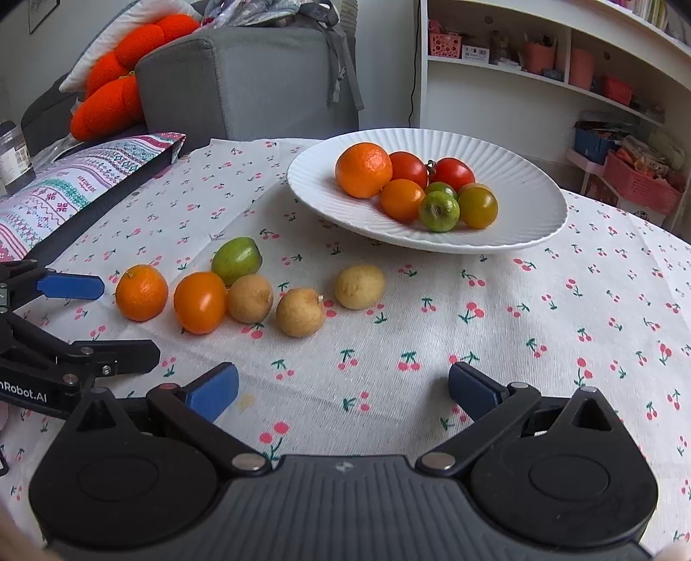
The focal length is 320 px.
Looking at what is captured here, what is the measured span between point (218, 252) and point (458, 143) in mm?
243

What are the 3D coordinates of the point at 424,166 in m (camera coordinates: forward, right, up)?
(0.233, 0.064, 0.100)

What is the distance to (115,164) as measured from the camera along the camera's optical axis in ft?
1.075

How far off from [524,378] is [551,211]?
0.121m

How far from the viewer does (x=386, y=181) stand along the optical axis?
0.709 ft

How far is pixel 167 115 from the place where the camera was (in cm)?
40.7

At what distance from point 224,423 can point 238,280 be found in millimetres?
80

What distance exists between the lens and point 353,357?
0.156 meters

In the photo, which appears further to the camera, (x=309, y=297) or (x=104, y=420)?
(x=309, y=297)

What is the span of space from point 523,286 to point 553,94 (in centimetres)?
122.0

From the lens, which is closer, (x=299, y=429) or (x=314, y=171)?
(x=299, y=429)

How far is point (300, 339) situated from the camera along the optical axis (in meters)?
0.166

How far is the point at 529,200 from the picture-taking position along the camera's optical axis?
210 mm

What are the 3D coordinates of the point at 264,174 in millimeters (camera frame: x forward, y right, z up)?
(331, -87, 131)

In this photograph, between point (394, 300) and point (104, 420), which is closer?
point (104, 420)

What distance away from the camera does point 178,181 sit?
1.146 ft

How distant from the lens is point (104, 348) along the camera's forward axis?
0.124 meters

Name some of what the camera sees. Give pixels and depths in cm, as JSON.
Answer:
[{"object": "green fruit", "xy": [236, 261], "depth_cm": 18.9}, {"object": "smooth orange fruit", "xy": [200, 302], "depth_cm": 15.9}, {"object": "mandarin", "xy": [141, 292], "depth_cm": 16.8}, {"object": "white ribbed plate", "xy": [531, 207], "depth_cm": 20.1}, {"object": "cherry-print tablecloth", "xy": [432, 302], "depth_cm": 18.0}]
